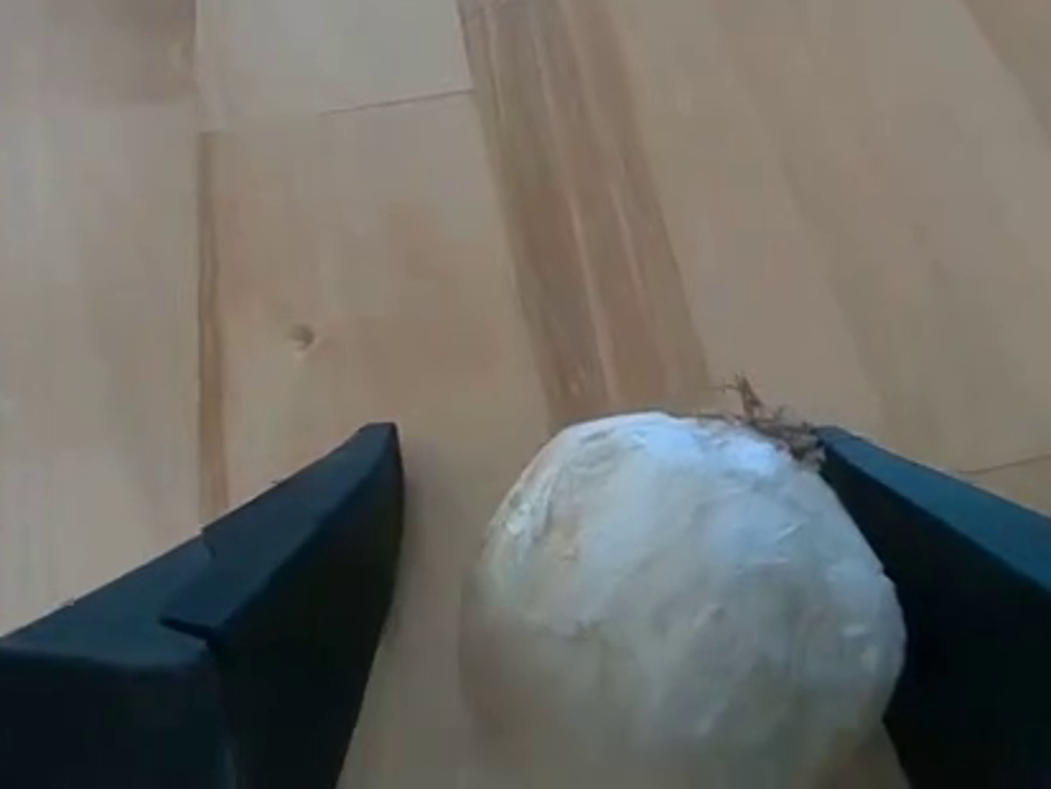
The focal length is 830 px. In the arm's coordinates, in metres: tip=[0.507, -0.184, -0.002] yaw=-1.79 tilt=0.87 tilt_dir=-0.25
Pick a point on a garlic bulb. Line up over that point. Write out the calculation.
Garlic bulb: pixel (683, 632)
Going straight down, the gripper lands at: (604, 482)
Gap right in the picture: about 0.003 m
Gap up in the picture: about -0.024 m
Picture right, in the arm's axes = (cos(yaw), sin(yaw)) = (cos(-1.79), sin(-1.79)) = (-0.217, -0.976)
Picture up, in the arm's axes = (-sin(yaw), cos(yaw)) = (0.976, -0.217)
Move = gap right * picture right + gap up * picture up = 0.003 * (-0.217, -0.976) + (-0.024) * (0.976, -0.217) = (-0.024, 0.002) m
New position = tip + move = (0.507, -0.184) + (-0.024, 0.002) = (0.483, -0.182) m
Length of the move = sqrt((-0.024)^2 + 0.002^2) = 0.024 m
Lined up before the move (within 0.02 m)? 0.024 >= 0.02, so no
